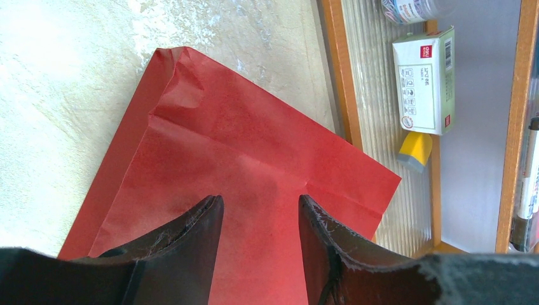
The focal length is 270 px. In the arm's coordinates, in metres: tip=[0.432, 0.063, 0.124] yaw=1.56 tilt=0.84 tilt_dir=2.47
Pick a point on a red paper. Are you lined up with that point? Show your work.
Red paper: pixel (210, 139)
Spot straight below the gripper: (229, 182)
Offset right in the picture ≈ -0.013 m
Offset up in the picture ≈ 0.030 m
Picture right, in the arm's axes = (cos(yaw), sin(yaw)) = (cos(1.56), sin(1.56)) = (0.011, 1.000)
Picture up, in the arm's axes = (-sin(yaw), cos(yaw)) = (-1.000, 0.011)
Move = offset right × picture right + offset up × picture up = -0.013 × (0.011, 1.000) + 0.030 × (-1.000, 0.011) = (-0.030, -0.013) m
Target = tip + move = (0.432, 0.063) + (-0.030, -0.013) = (0.402, 0.050) m
Distance to move = √((-0.030)² + (-0.013)²) = 0.033 m
Lined up (within 0.02 m)? 0.033 ≥ 0.02, so no
